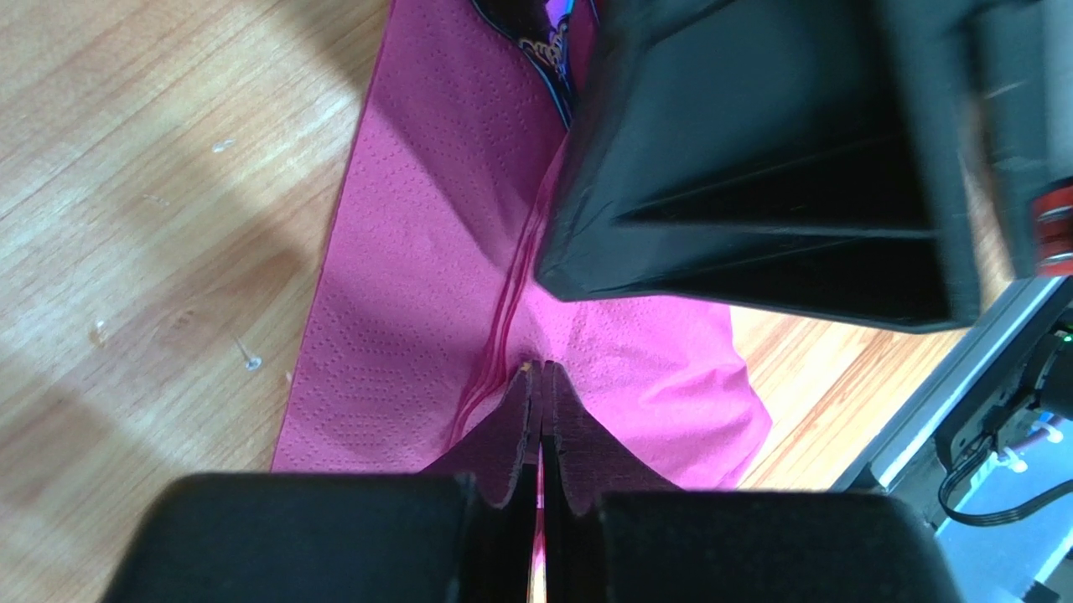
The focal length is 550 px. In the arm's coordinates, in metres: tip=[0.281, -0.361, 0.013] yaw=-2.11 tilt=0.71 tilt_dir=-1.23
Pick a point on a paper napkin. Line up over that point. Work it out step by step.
Paper napkin: at (415, 277)
Where the gripper would land: (533, 369)
Offset right in the image ≈ -0.032 m
Offset up in the image ≈ 0.031 m
Image right, in the arm's axes = (cos(yaw), sin(yaw)) = (cos(-2.11), sin(-2.11)) = (-0.513, -0.858)
Image up, in the arm's axes = (-sin(yaw), cos(yaw)) = (0.858, -0.513)
Move = offset right × image right + offset up × image up = -0.032 × (-0.513, -0.858) + 0.031 × (0.858, -0.513) = (0.043, 0.012) m
Target = tip + move = (0.281, -0.361) + (0.043, 0.012) = (0.324, -0.349) m
Distance to move = √(0.043² + 0.012²) = 0.045 m
Lined up already (within 0.02 m)? 0.045 ≥ 0.02, so no
